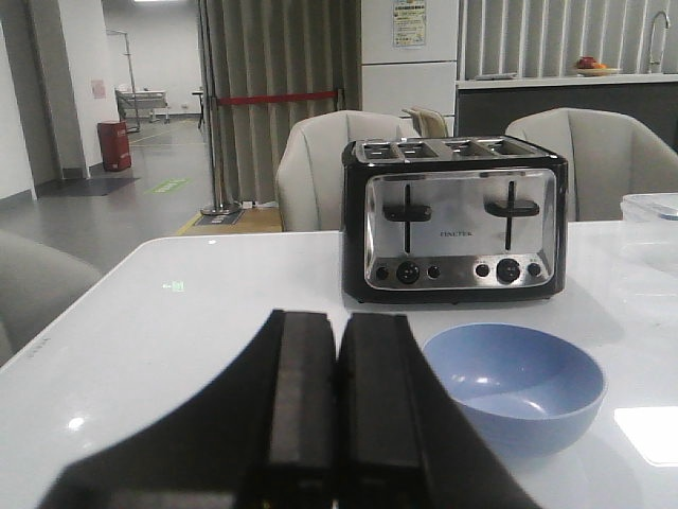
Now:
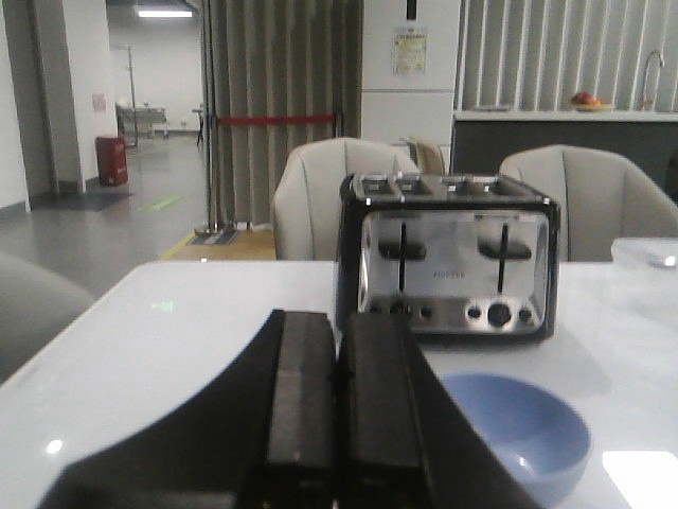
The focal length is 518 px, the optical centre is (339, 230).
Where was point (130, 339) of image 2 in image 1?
[140, 311]
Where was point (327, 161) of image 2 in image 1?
[329, 134]
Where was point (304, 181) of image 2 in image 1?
[307, 155]
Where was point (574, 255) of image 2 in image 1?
[583, 214]
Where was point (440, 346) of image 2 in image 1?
[448, 304]
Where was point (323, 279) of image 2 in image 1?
[329, 247]
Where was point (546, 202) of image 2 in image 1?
[553, 157]
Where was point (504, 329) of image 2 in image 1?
[514, 284]
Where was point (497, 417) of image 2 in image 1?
[508, 367]
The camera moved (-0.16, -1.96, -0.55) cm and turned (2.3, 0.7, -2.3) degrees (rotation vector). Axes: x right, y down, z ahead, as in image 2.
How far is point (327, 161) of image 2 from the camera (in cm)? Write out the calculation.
In image 1: (329, 134)
Lens distortion: small
Without the rotation = (329, 134) rotated by (-2.3, -0.7, 2.3) degrees = (326, 155)
Parallax in y = 155 - 161 = -6 px, too small to triangulate
Depth: about 161.1 cm
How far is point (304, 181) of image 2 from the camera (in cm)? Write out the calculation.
In image 1: (307, 155)
Lens distortion: small
Without the rotation = (307, 155) rotated by (-2.3, -0.7, 2.3) degrees = (303, 175)
Parallax in y = 175 - 181 = -6 px, too small to triangulate
Depth: about 153.1 cm
